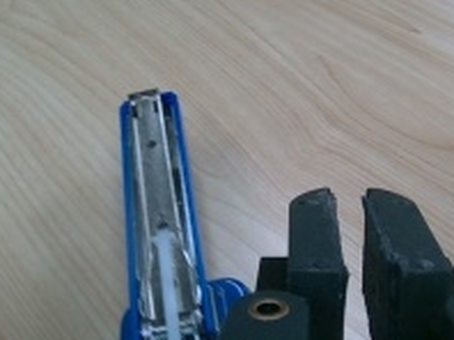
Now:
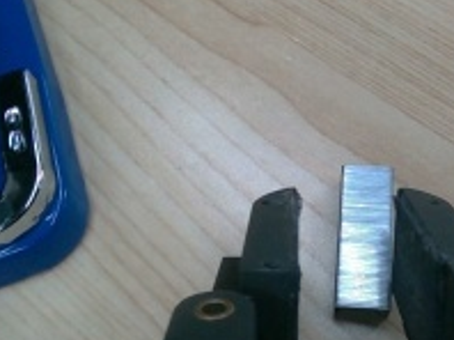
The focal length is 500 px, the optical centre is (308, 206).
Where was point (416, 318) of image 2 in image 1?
on the gripper
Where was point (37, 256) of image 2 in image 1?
out of view
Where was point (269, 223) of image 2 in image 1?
on the gripper
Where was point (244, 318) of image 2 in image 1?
on the gripper
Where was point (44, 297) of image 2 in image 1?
out of view
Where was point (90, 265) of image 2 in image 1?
out of view
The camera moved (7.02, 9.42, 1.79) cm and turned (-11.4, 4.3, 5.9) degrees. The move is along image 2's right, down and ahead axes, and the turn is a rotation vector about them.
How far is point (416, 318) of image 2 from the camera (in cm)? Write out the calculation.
Match in image 1: it moves with the camera, so can't triangulate
Depth by eye: about 8.4 cm
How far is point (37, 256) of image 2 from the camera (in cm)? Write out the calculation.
Match in image 1: out of view, so can't triangulate
Depth by eye: about 11.9 cm
